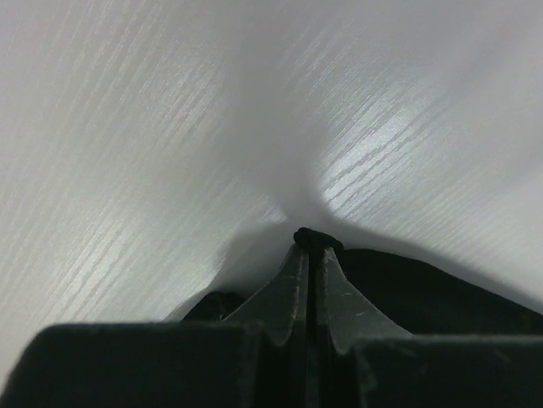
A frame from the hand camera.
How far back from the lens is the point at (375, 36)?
It's about 0.116 metres away.

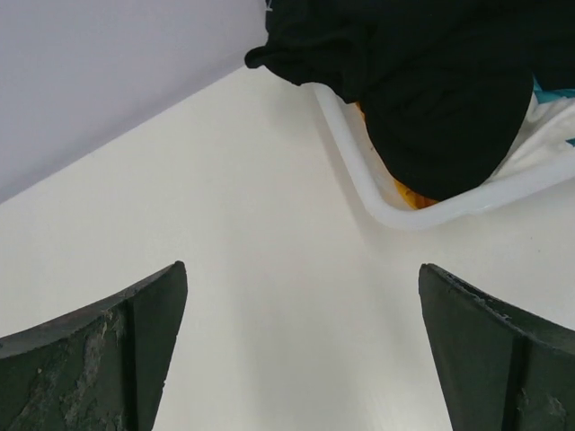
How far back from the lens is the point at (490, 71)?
It's about 0.257 metres away.

